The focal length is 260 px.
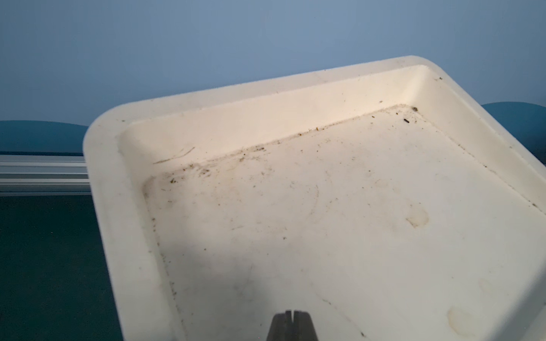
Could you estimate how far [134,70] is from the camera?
1.014 ft

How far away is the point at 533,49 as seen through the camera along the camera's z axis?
307mm

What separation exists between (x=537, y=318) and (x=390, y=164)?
0.102m

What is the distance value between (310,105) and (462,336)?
0.141 meters

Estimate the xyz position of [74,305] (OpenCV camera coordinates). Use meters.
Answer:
(-0.233, 0.149, 0.323)

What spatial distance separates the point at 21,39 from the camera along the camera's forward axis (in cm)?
27.8

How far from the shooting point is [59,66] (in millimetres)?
300

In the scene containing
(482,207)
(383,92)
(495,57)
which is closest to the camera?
(482,207)

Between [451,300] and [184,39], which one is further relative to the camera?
[184,39]

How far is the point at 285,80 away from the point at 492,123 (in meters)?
0.154

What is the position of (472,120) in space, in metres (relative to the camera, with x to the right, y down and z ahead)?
(0.145, -0.034, 0.174)

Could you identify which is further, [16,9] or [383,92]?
[16,9]

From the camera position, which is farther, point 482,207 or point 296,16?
point 296,16

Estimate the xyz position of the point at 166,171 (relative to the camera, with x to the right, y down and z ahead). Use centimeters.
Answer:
(-5.9, 0.0, 14.9)

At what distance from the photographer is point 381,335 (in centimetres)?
11.5

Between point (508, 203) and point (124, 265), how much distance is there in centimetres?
21.9

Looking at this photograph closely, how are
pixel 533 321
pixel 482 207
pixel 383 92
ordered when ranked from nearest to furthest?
pixel 533 321, pixel 482 207, pixel 383 92

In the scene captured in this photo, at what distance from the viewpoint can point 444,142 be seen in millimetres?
184

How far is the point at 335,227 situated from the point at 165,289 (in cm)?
8.6

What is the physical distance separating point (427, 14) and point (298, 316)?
330 mm

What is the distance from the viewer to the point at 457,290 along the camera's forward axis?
0.412 feet

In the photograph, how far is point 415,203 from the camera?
0.499ft

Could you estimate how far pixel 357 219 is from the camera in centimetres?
14.3
